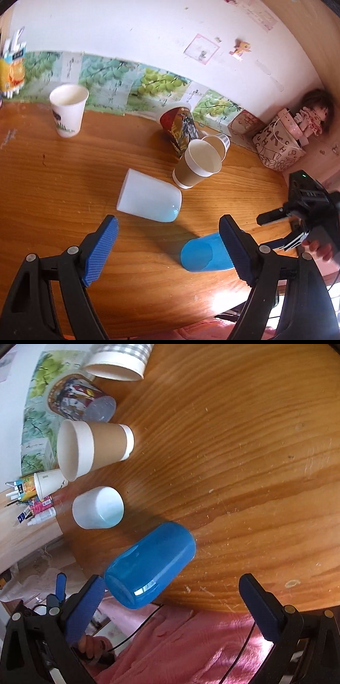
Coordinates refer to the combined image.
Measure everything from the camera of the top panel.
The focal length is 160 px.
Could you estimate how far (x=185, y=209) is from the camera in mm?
300

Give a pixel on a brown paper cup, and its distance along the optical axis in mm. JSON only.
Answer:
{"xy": [198, 163], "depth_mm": 258}

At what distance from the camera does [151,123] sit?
0.388 metres

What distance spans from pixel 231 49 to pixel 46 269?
51.4 centimetres

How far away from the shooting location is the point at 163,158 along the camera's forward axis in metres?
0.343

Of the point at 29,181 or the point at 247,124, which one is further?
the point at 247,124

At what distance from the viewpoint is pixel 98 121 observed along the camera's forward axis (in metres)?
0.319

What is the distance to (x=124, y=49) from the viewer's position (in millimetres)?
304

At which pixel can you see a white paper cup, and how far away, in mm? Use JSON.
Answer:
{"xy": [68, 112], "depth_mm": 212}

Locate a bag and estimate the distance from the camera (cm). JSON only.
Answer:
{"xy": [278, 146], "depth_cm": 49.7}

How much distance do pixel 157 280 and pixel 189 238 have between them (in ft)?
0.317

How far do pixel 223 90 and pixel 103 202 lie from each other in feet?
1.478

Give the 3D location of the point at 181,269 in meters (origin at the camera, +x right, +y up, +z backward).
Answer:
(0.020, -0.165, -0.232)

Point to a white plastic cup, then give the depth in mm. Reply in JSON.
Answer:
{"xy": [149, 199], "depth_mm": 220}

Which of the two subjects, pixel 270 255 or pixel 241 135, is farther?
pixel 241 135

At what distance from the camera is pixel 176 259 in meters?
0.239

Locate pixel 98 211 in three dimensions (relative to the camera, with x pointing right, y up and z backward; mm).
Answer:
(-111, -65, -226)

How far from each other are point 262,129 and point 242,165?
251 mm

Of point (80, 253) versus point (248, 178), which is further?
point (248, 178)

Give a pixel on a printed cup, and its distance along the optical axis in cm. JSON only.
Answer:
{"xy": [180, 128], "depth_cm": 32.8}

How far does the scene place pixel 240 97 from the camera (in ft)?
1.506

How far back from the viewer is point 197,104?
483 millimetres

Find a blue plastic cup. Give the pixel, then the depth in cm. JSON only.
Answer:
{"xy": [203, 253], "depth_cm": 20.1}
